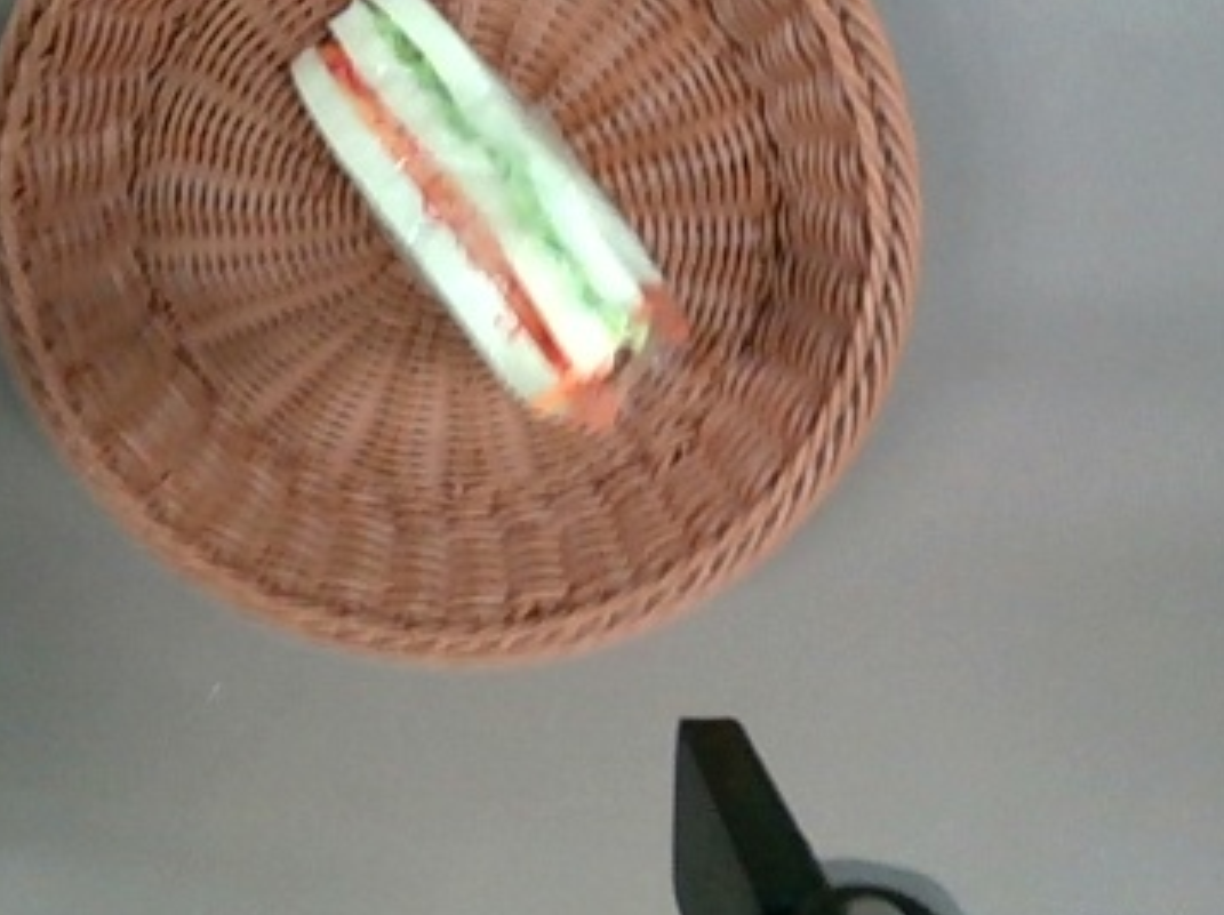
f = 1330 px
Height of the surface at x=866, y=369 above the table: 57mm
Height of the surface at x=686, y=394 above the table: 16mm
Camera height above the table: 448mm
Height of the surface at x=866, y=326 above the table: 58mm
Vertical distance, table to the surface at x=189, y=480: 35mm
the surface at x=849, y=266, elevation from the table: 47mm
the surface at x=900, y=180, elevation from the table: 58mm
